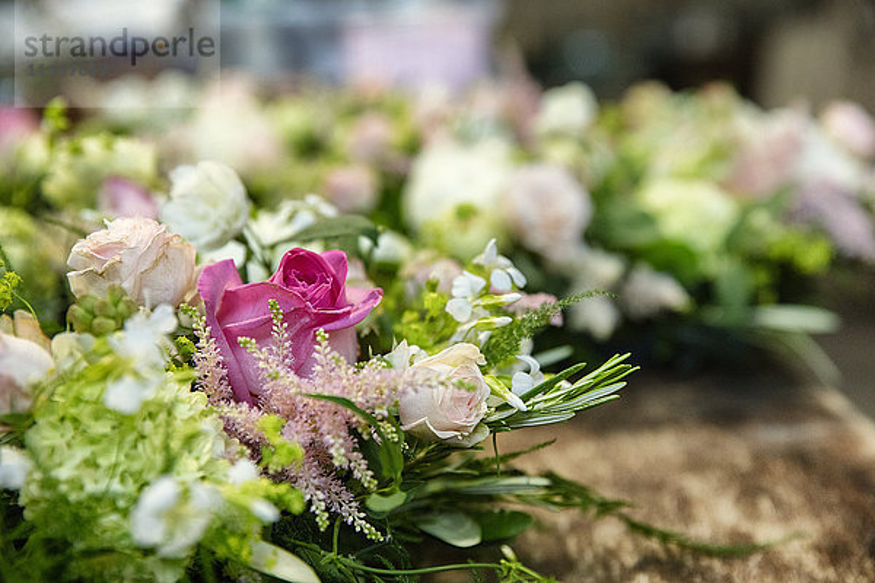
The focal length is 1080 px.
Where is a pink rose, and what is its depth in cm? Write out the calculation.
Pixel: (299, 308)
Opposite edges: (210, 328), (381, 290)
Apparent size = √((381 - 210)² + (328 - 290)²) = 175 px
Physical size ≈ 6.1 cm
Distance = focal length · physical size / apparent size = 1080 · 6.1 / 175 = 37.6 cm
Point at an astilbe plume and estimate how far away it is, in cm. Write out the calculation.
Pixel: (309, 417)
Opposite edges: (196, 324), (379, 534)
Apparent size = √((379 - 196)² + (534 - 324)²) = 279 px
Physical size ≈ 9.4 cm
Distance = focal length · physical size / apparent size = 1080 · 9.4 / 279 = 36.4 cm
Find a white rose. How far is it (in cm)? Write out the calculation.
Pixel: (133, 263)
Opposite edges: (69, 258), (193, 267)
Apparent size = √((193 - 69)² + (267 - 258)²) = 124 px
Physical size ≈ 4.3 cm
Distance = focal length · physical size / apparent size = 1080 · 4.3 / 124 = 37.5 cm
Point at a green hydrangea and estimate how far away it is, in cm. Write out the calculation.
Pixel: (95, 168)
Opposite edges: (43, 184), (153, 149)
Apparent size = √((153 - 43)² + (184 - 149)²) = 115 px
Physical size ≈ 7.0 cm
Distance = focal length · physical size / apparent size = 1080 · 7.0 / 115 = 65.7 cm
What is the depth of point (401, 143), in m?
0.928
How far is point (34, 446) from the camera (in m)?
0.331
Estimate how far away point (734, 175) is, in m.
0.856
